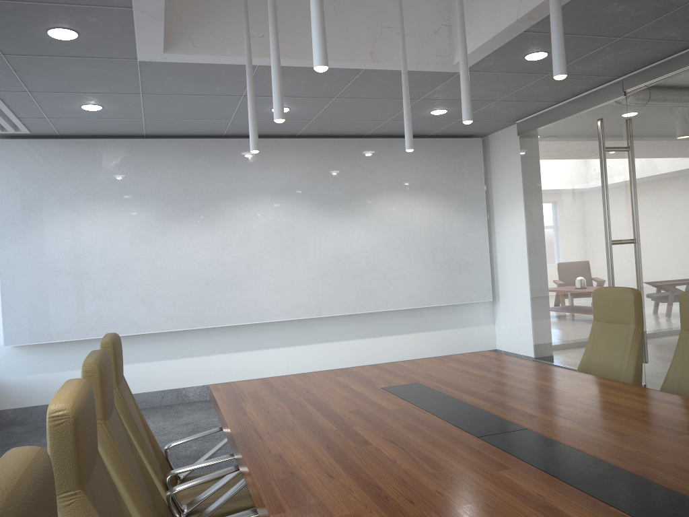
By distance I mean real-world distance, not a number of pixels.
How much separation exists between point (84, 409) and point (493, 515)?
129 centimetres

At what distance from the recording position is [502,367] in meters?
4.26

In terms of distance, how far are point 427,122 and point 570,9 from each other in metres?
3.57

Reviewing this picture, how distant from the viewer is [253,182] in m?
8.01

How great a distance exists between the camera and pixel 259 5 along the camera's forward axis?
16.6ft

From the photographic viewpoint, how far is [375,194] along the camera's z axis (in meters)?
8.52

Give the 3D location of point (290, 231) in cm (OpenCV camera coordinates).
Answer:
(-74, -37, 814)

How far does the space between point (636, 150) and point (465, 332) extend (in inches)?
150

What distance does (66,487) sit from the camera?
5.32ft

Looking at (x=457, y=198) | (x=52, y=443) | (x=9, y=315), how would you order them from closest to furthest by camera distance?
(x=52, y=443) → (x=9, y=315) → (x=457, y=198)

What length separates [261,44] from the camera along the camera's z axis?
16.6 feet

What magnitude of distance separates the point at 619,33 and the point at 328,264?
15.0 ft

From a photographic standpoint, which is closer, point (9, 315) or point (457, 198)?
point (9, 315)

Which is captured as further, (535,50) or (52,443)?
(535,50)

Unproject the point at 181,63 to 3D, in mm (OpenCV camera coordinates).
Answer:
(-1396, -1666, 5104)

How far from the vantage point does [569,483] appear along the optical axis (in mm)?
2100

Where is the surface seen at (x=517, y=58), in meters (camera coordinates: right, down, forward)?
(1.61, -1.86, 5.55)

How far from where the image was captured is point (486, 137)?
920 centimetres

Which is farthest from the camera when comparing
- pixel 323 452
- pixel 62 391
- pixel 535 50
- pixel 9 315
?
pixel 9 315

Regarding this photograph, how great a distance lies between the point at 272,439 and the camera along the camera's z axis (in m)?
2.87

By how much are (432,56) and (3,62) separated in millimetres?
3640

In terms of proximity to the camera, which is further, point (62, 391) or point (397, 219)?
point (397, 219)

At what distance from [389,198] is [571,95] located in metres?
2.77
